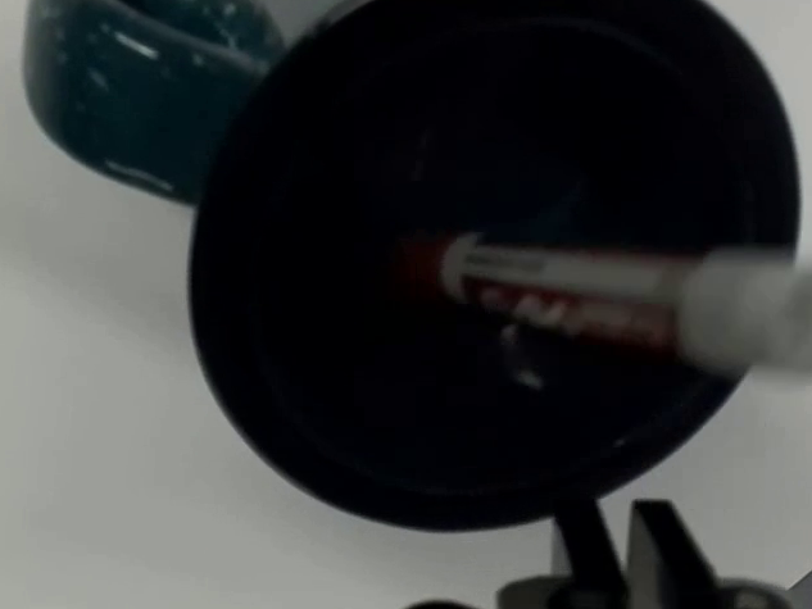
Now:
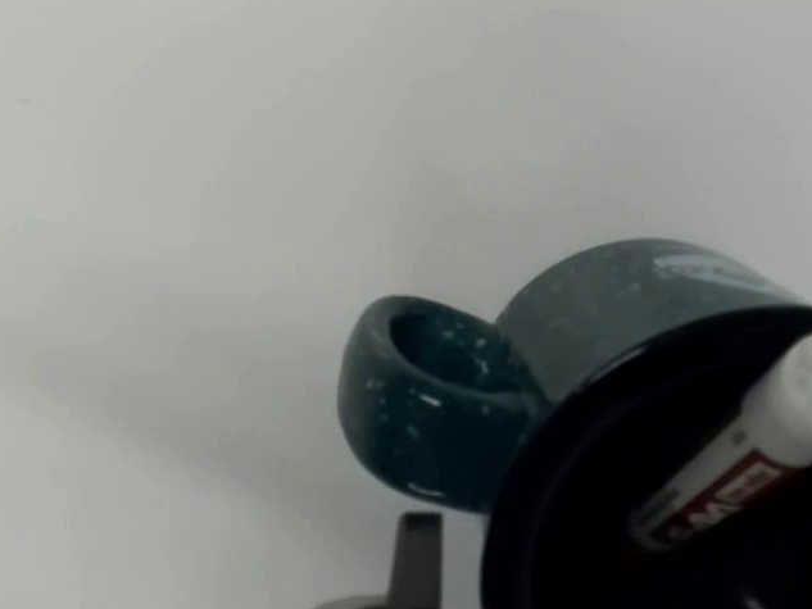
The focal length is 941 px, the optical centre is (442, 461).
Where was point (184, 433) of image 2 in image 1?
out of view
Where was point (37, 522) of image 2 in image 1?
out of view
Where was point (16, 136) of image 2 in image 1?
out of view
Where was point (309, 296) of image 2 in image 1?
out of view
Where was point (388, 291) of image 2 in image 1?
out of view
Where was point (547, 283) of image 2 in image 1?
out of view
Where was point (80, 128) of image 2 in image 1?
out of view
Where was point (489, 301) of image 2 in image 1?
out of view
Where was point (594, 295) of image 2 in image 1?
out of view
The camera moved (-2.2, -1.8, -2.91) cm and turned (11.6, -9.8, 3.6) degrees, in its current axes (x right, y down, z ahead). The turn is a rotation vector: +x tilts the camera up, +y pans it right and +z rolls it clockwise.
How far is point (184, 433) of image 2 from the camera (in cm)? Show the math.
Match in image 1: out of view, so can't triangulate
Estimated depth ≈ 26.1 cm
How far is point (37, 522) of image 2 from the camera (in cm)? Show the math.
Match in image 1: out of view, so can't triangulate
Estimated depth ≈ 27.0 cm
